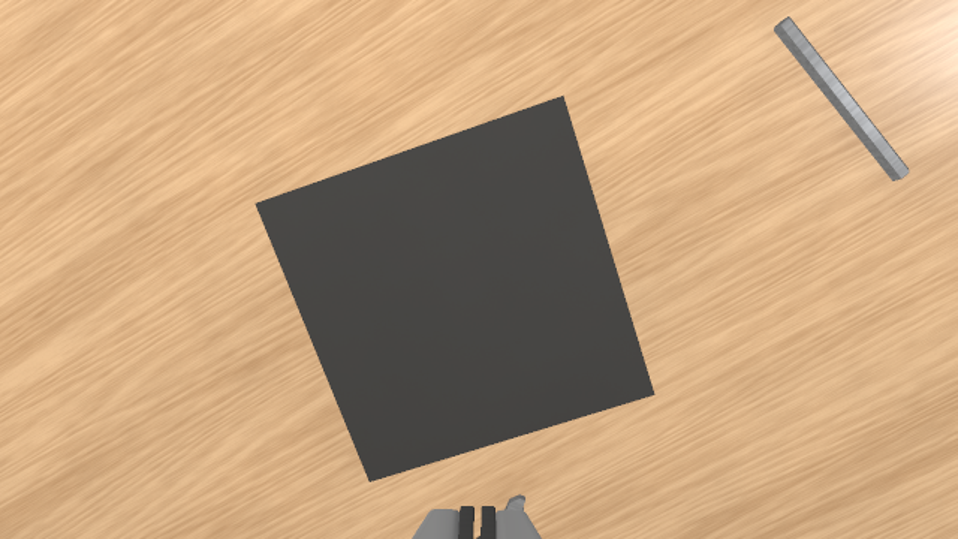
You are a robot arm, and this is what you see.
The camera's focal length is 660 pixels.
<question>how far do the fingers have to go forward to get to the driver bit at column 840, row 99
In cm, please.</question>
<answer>Approximately 13 centimetres</answer>
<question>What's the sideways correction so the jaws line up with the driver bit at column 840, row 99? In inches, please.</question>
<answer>Right by 4 inches</answer>
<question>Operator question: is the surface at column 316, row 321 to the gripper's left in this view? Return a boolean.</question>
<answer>True</answer>
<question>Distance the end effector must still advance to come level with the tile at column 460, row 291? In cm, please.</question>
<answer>Approximately 13 centimetres</answer>
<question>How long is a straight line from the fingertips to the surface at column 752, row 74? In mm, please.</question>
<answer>Approximately 172 millimetres</answer>
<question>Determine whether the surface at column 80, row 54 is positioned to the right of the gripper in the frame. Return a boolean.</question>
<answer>False</answer>
